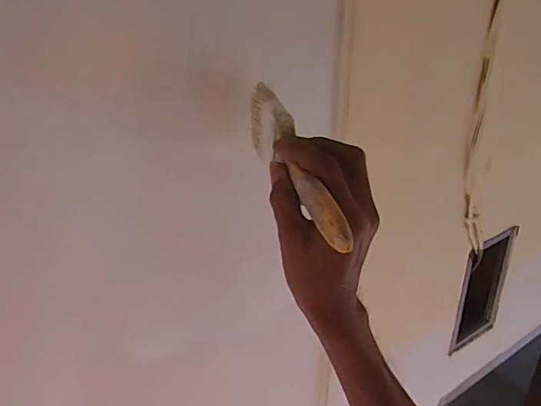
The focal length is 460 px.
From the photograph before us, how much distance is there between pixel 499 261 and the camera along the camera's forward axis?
37.88 inches

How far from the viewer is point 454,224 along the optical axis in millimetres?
767

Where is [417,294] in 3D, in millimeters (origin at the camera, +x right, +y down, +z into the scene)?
(257, 160, 804)

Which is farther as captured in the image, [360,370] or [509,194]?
[509,194]

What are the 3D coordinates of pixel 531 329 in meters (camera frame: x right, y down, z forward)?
(0.650, 0.315, 1.149)

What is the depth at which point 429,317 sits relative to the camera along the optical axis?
0.842 meters

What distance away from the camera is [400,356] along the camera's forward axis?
83.5 cm

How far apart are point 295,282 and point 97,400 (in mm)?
561

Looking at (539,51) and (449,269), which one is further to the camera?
(539,51)

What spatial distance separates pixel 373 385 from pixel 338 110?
0.297 metres

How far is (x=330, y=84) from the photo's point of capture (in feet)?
1.671

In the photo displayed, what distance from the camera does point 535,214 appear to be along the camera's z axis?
1.016 m

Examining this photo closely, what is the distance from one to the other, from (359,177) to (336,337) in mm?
121

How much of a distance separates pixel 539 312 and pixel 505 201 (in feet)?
1.118

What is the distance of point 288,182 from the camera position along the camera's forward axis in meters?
0.347

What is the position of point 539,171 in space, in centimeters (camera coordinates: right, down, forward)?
(58.1, -6.7, 99.7)

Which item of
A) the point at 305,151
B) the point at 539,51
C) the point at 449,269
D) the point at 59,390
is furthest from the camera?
the point at 539,51

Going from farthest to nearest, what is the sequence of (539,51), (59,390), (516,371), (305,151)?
(516,371)
(539,51)
(59,390)
(305,151)

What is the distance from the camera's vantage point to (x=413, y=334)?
0.840 m

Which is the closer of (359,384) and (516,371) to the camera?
(359,384)

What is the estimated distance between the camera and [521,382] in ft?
5.733

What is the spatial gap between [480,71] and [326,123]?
27.4cm

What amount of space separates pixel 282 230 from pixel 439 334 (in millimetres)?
672
